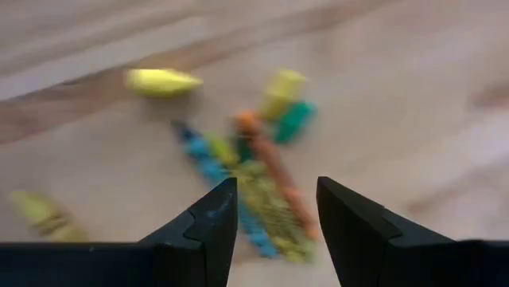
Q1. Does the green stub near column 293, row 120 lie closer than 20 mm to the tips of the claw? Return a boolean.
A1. false

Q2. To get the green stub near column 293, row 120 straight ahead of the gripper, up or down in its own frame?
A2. The gripper should go up.

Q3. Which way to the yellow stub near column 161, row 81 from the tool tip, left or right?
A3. Pretty sure it's left.

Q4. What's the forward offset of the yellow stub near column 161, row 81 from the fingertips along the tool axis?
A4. Approximately 1.4 cm.

